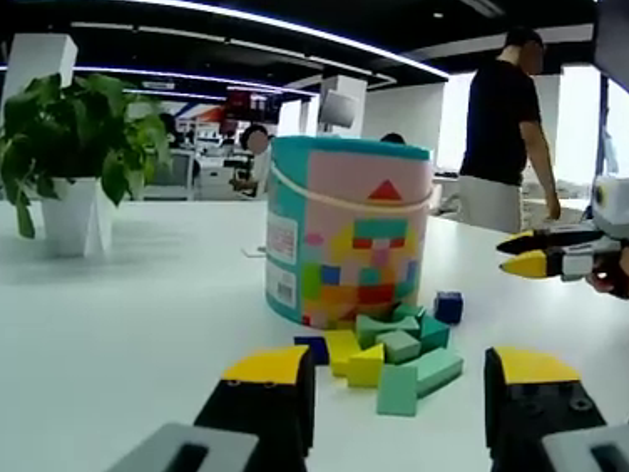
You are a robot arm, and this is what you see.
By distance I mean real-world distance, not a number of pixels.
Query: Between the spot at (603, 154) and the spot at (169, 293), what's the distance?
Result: 1257mm
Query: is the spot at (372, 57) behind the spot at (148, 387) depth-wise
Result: Yep
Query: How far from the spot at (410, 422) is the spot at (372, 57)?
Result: 6080mm
